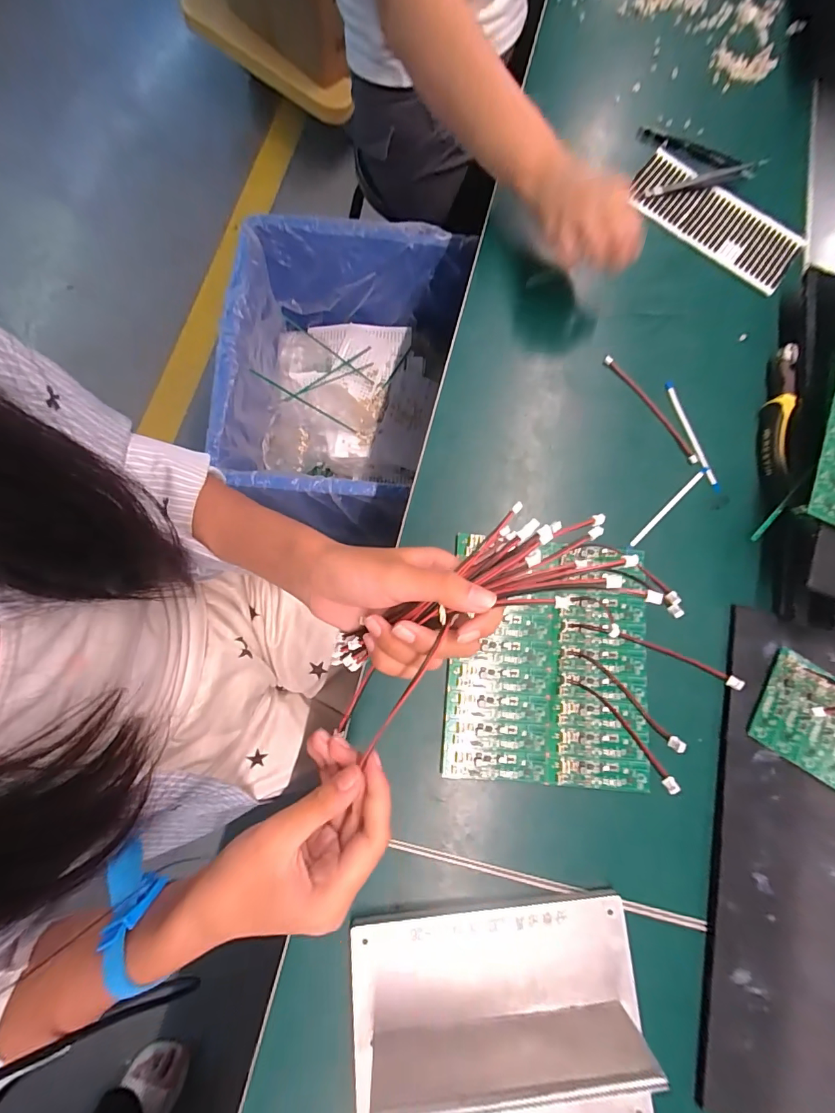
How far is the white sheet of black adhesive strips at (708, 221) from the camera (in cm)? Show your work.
Edge pixels: (637, 173), (787, 269)
Real span across the line of sight ≈ 19.7 cm
Span in the image = √((787 - 637)² + (269 - 173)²) = 178 px
Focal length ≈ 430 px
Distance from the camera = focal length × real span / span in the image = 430 × 19.7 / 178 = 47.6 cm
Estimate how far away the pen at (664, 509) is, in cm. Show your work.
Edge pixels: (704, 471), (629, 547)
Real span across the line of sight ≈ 9.9 cm
Span in the image = √((704 - 629)² + (547 - 471)²) = 107 px
Distance from the camera = focal length × real span / span in the image = 430 × 9.9 / 107 = 39.8 cm
